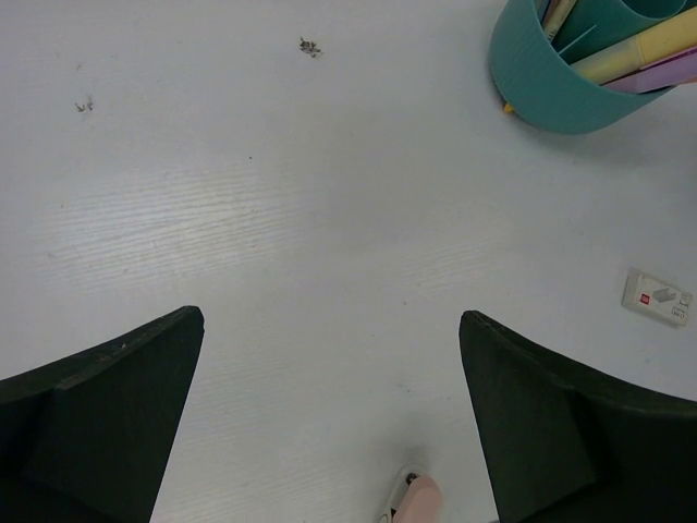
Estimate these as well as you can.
Q1. Looking at the image, is the yellow highlighter at (673, 35) situated on the gripper's left or right?
A1. Right.

Q2. lateral delta fingertips to the teal cup at (546, 92)
Answer in centimetres.
A2. Right 16.5 centimeters.

Q3. How far must the end effector move forward until its tips are level with the yellow highlighter at (673, 35) (centimetres)?
A3. 22.4 centimeters.

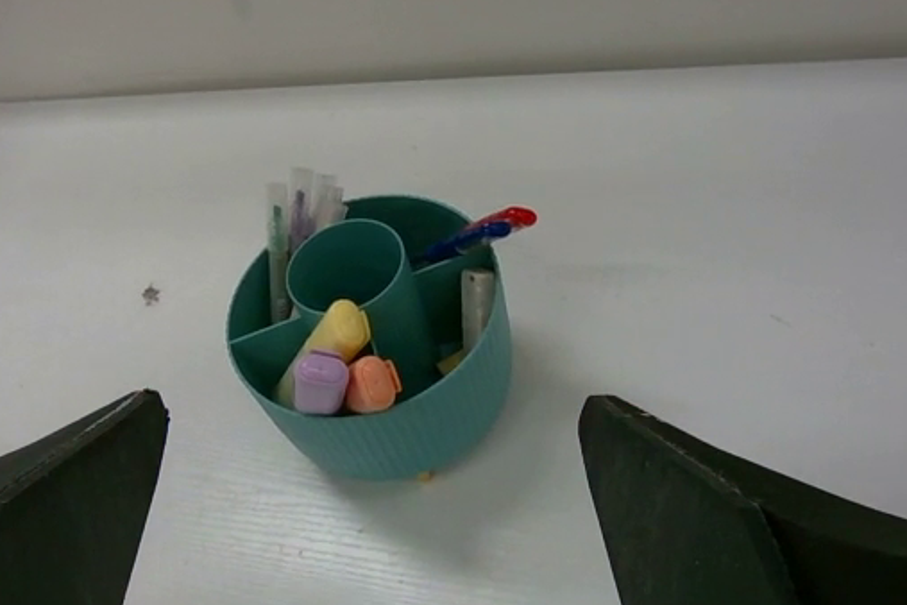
Q4. Looking at the image, is the blue pen at (478, 233) situated on the gripper's left or right?
A4. Right.

Q5. lateral delta fingertips to the orange highlighter
Answer in centimetres.
A5. Right 0.3 centimeters.

Q6. How far must the end effector move forward until its tips are level with the orange highlighter (centimetres)?
A6. 8.9 centimeters.

